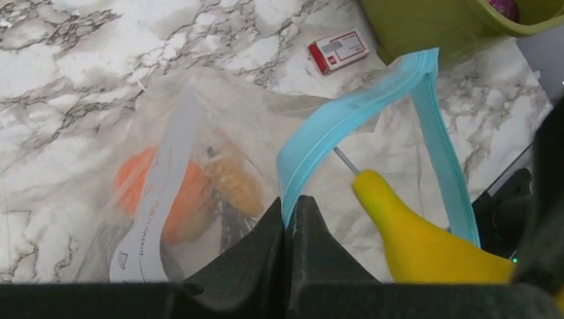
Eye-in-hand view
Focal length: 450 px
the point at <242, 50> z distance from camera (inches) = 18
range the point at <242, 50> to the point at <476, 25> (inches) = 9
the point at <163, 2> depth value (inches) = 17
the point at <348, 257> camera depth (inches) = 4
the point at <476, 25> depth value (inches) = 17
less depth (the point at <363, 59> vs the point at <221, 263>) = point at <221, 263>
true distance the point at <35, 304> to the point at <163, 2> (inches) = 18
